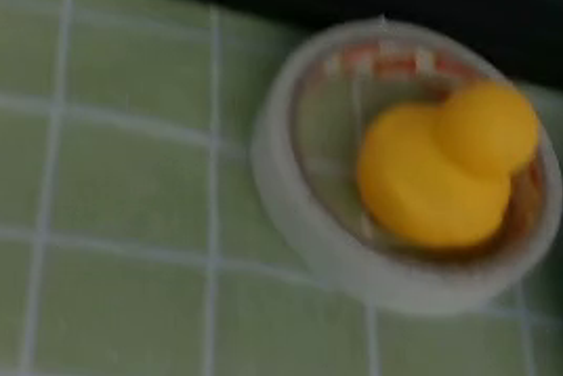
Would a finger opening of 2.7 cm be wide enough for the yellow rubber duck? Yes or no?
no
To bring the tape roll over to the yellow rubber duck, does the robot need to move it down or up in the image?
down
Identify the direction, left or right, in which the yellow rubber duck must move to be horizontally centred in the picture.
left
